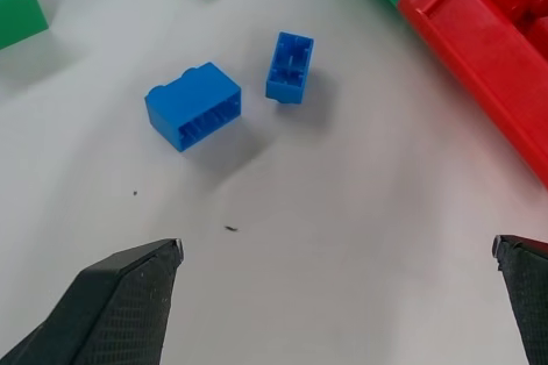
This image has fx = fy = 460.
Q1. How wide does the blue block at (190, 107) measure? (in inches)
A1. Approx. 0.9 inches.

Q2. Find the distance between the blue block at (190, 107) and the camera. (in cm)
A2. Approx. 17.7 centimeters.

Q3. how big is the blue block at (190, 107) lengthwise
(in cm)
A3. Approx. 3.5 centimeters.

